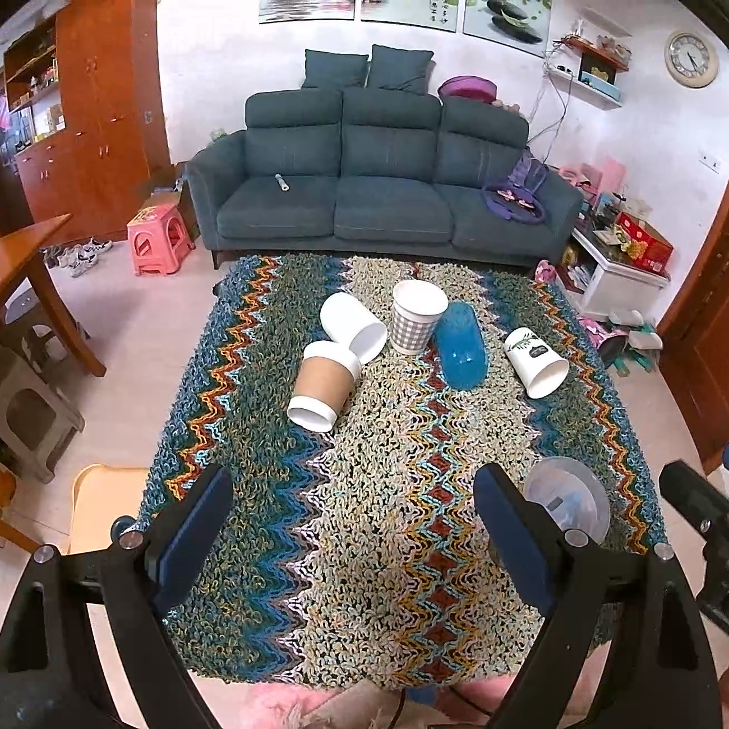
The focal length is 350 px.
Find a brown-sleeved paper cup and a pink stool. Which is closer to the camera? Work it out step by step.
Brown-sleeved paper cup: pixel (328, 373), depth ≈ 36.6 cm
Pink stool: pixel (160, 241), depth ≈ 156.4 cm
Compare the depths: 36.6 < 156.4
Closer to the camera: brown-sleeved paper cup
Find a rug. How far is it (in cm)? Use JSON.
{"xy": [350, 565], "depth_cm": 28.8}
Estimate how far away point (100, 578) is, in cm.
5.3
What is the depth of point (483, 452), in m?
0.374
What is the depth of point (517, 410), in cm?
41.4
